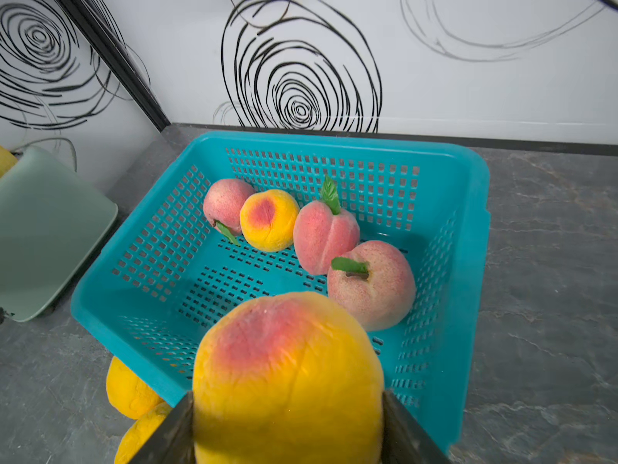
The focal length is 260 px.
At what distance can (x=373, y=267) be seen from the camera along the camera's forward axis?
231 mm

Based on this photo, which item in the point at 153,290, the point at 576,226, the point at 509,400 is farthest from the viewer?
the point at 153,290

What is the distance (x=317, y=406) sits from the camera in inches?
2.96

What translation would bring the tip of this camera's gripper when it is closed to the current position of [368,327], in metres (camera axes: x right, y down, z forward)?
(0.056, 0.024, 0.128)

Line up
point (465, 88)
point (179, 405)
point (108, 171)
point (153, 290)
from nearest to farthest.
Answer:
point (179, 405) → point (153, 290) → point (465, 88) → point (108, 171)

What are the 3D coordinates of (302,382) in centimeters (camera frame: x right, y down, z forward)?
(-0.2, 4.2, 7.7)

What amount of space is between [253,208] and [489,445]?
0.928 feet

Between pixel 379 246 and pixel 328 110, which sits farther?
pixel 328 110

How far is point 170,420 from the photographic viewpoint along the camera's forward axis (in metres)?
0.07

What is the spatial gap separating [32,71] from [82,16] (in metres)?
0.15

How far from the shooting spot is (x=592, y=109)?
0.33m

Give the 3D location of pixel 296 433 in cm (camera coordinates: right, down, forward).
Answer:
(-0.4, 5.3, 7.3)

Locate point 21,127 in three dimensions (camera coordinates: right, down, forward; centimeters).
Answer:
(-56.2, -19.0, 45.9)

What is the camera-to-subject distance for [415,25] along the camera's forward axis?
1.088ft

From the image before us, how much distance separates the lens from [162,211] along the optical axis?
0.33 meters

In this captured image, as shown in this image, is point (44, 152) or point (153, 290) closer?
point (153, 290)

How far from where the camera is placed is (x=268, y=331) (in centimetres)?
8.7

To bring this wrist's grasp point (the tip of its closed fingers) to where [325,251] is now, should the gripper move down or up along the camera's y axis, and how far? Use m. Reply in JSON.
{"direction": "up", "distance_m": 0.032}

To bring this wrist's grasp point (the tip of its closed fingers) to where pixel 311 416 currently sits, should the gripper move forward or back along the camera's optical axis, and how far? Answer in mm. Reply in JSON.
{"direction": "back", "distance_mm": 21}

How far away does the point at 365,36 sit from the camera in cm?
36.1

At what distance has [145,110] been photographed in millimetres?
646

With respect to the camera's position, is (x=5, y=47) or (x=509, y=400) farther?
(x=5, y=47)

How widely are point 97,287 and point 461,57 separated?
50.0 centimetres

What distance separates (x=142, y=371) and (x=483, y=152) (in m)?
0.44

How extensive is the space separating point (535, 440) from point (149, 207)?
418 mm

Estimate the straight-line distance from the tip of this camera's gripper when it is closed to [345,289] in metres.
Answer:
0.14

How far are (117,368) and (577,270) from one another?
44.2 cm
